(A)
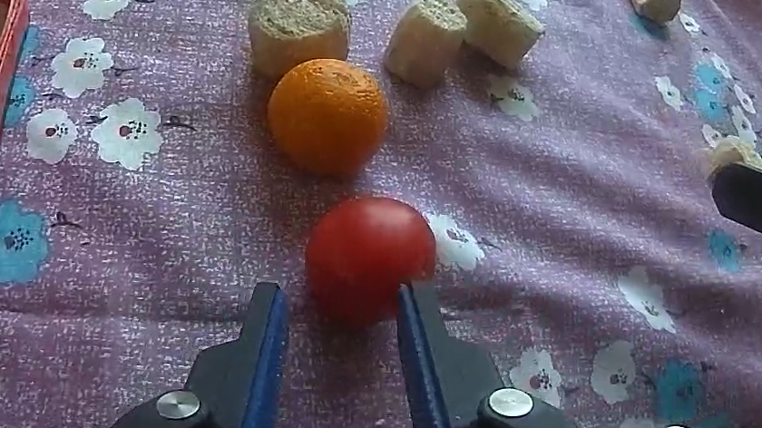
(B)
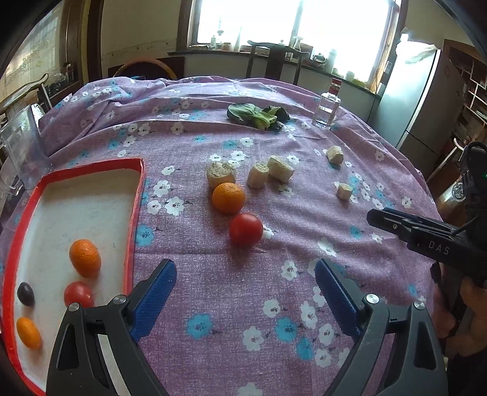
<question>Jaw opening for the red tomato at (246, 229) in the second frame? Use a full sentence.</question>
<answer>Edge to edge, the red tomato at (246, 229) in the second frame spans 3.2 centimetres.</answer>
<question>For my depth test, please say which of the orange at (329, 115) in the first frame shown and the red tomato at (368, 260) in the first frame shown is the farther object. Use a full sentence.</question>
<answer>Seen from the camera, of the orange at (329, 115) in the first frame shown and the red tomato at (368, 260) in the first frame shown the further one is the orange.</answer>
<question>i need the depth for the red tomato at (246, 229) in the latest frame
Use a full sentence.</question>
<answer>Measured from the camera, the red tomato at (246, 229) in the latest frame is 17.0 centimetres away.</answer>
